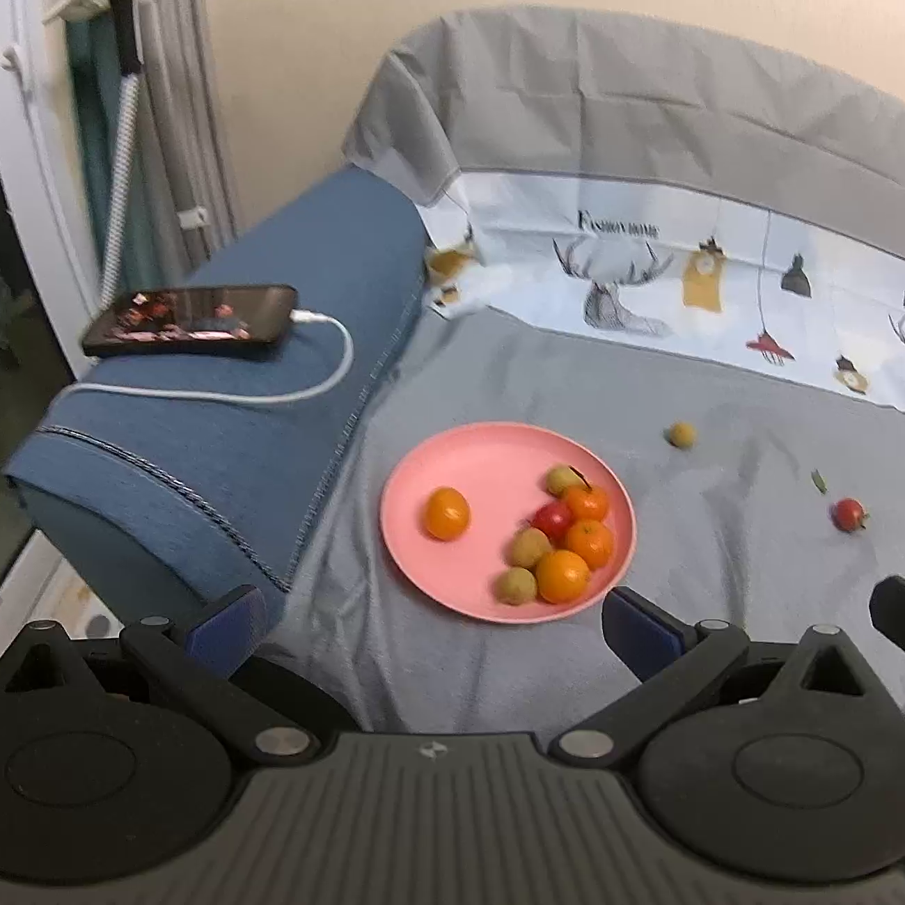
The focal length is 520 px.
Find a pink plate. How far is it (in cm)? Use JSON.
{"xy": [499, 463], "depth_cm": 45.3}
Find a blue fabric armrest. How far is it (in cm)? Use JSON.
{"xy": [221, 491], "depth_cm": 27.6}
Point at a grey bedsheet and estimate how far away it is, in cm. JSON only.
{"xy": [738, 539], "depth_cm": 39.5}
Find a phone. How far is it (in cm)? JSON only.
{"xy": [201, 319], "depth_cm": 32.8}
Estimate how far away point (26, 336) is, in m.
0.96
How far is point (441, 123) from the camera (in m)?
0.61
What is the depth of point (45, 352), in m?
0.93
